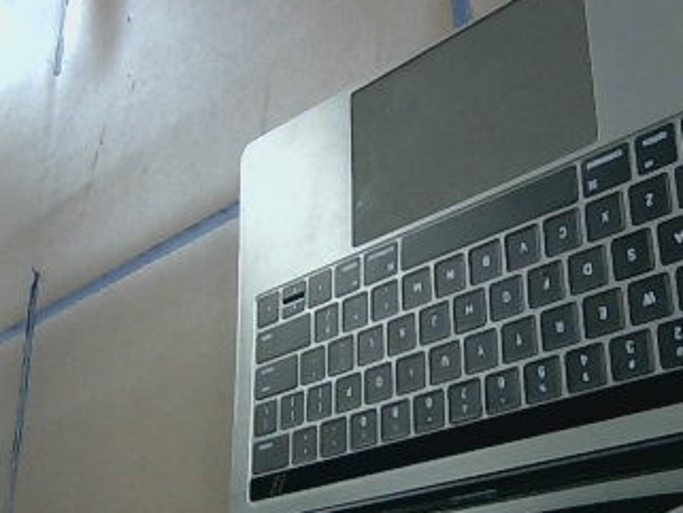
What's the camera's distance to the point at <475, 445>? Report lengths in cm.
37.8
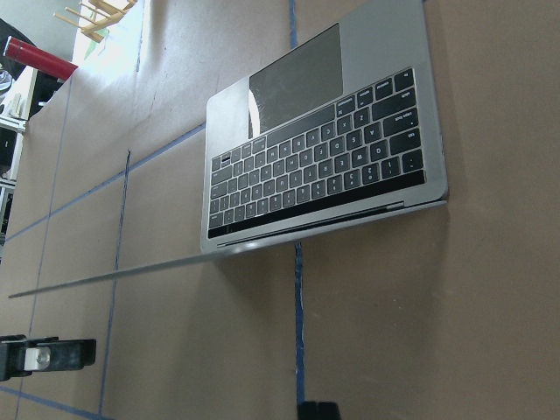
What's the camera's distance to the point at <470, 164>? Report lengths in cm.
29.8
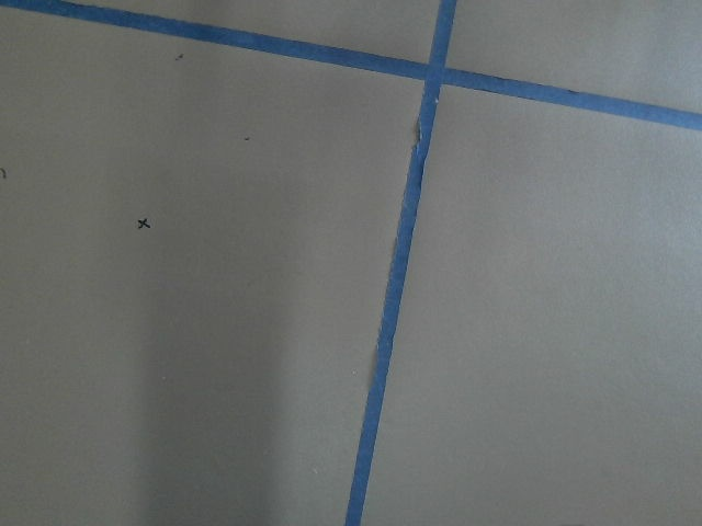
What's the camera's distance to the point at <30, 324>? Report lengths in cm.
32.7
